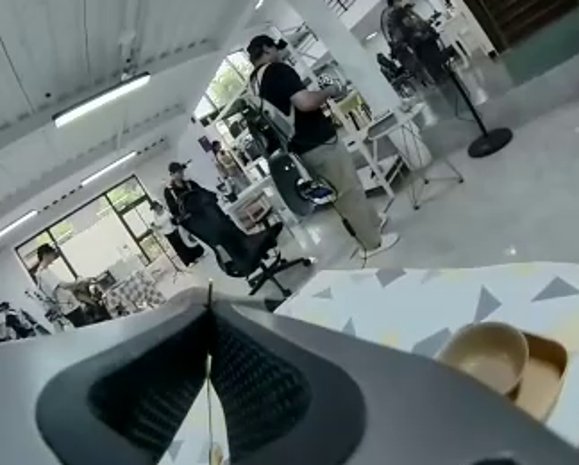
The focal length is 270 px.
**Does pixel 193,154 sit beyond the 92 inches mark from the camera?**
Yes.

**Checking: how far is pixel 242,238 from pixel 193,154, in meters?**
Approx. 2.792 meters.

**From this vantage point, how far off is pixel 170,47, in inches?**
Approx. 106.2 inches.

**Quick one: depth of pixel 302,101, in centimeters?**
Approx. 144.6 centimeters.

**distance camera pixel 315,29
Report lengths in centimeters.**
Approx. 234.2 centimeters.

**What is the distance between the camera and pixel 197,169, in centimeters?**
Approx. 425.1 centimeters.

